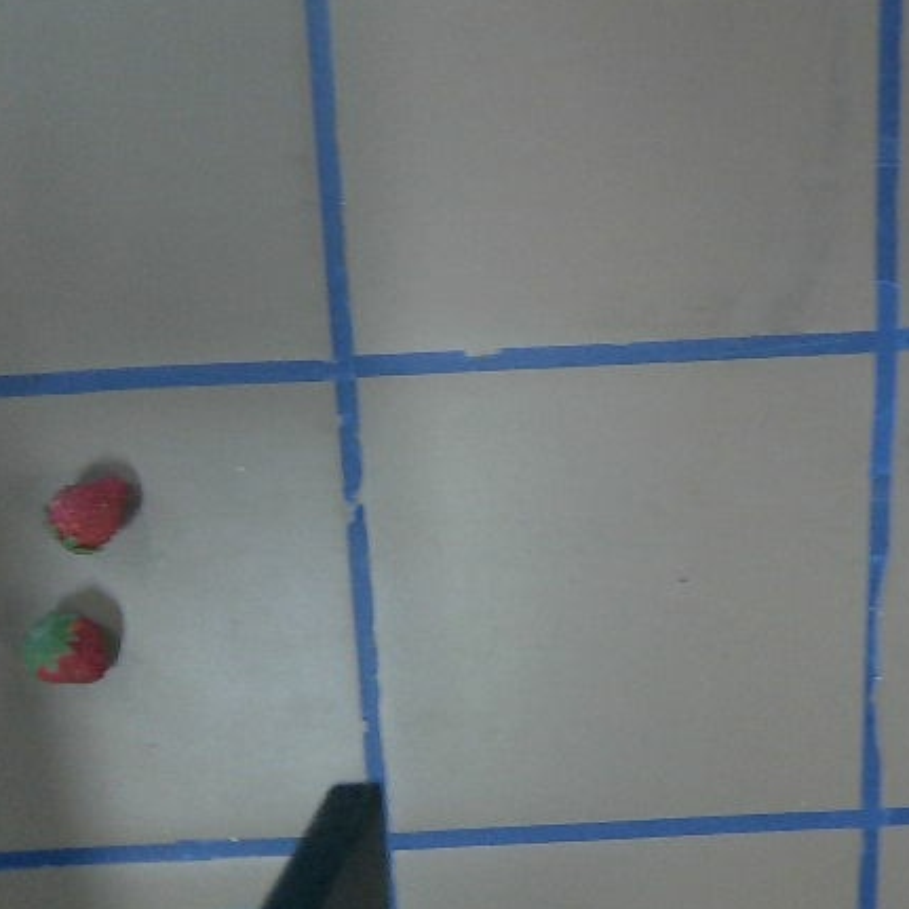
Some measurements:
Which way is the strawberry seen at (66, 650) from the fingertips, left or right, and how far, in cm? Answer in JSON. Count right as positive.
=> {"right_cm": -25.4}
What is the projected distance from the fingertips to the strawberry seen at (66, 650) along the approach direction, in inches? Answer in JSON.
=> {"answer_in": 10.6}
